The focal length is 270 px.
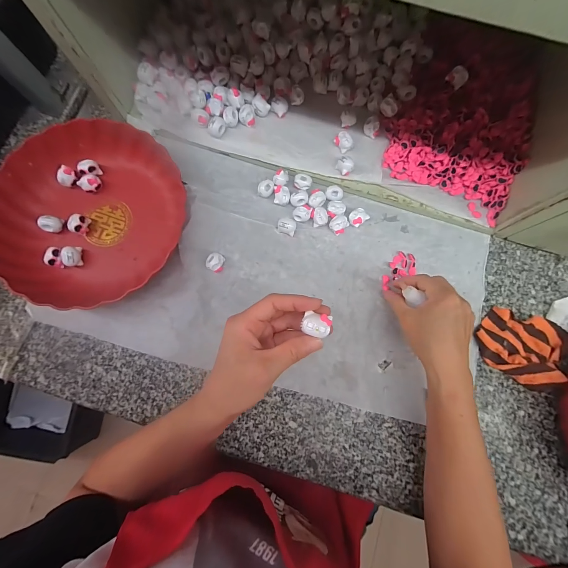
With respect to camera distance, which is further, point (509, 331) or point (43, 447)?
point (43, 447)

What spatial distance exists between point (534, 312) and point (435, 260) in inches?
5.86

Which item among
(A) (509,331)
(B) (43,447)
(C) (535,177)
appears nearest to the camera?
(C) (535,177)

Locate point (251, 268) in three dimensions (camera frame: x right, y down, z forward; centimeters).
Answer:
(-4.5, -2.2, 37.4)

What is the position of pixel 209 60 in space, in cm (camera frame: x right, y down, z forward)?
(-10.3, -31.1, 37.3)

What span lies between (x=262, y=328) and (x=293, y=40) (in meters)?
0.41

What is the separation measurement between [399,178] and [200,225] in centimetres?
28.7

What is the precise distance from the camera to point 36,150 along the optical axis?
36.9 cm

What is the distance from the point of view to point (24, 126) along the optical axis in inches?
15.74

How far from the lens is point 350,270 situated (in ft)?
1.22

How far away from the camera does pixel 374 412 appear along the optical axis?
341 millimetres

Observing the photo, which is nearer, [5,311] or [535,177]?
[535,177]

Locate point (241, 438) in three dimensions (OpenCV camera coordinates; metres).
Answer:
(-0.053, 0.193, 0.335)

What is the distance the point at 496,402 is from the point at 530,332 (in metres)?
0.11

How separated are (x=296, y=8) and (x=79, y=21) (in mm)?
266

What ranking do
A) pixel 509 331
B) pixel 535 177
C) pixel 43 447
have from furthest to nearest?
pixel 43 447 → pixel 509 331 → pixel 535 177

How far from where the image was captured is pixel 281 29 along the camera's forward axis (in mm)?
384

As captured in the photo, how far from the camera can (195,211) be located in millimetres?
370

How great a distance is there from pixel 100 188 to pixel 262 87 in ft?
0.90

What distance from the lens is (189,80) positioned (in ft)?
1.26

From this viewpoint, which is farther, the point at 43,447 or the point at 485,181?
the point at 43,447

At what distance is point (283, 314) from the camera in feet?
0.86

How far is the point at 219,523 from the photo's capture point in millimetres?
221
